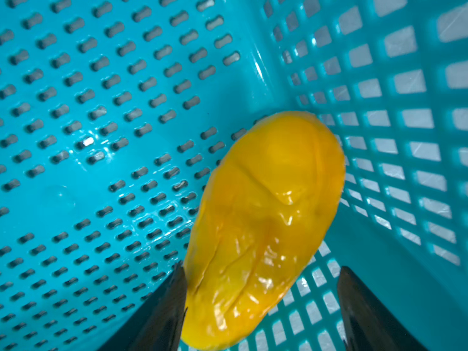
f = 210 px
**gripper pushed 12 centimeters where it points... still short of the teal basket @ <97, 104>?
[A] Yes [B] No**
B

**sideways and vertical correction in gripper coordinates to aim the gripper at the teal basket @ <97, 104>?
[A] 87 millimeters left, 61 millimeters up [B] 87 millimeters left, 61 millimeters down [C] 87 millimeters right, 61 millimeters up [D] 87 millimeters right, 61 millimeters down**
A

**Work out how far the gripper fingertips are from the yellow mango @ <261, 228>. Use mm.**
25 millimeters

